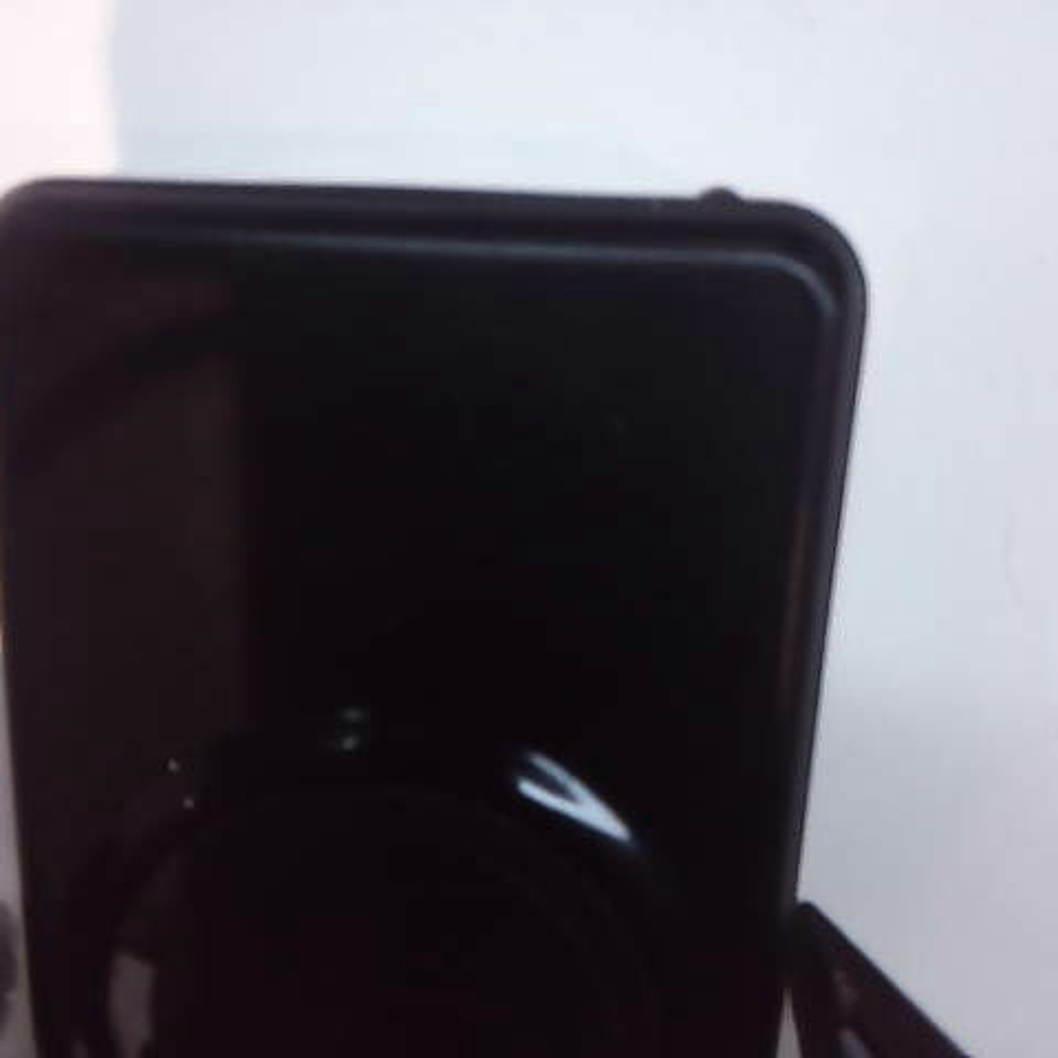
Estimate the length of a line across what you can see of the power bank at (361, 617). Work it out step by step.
Physical size ~ 7.0 cm
Edges: (4, 619), (826, 616)
Apparent size = sqrt((826 - 4)**2 + (619 - 616)**2) = 822 px
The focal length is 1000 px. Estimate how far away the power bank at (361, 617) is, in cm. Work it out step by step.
Distance from the camera = focal length * physical size / apparent size = 1000 * 7.0 / 822 = 8.5 cm
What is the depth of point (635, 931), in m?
0.09
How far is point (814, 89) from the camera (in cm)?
8.4
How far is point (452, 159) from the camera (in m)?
0.09
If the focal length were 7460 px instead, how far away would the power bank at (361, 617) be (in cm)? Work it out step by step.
Distance from the camera = focal length * physical size / apparent size = 7460 * 7.0 / 822 = 63.5 cm
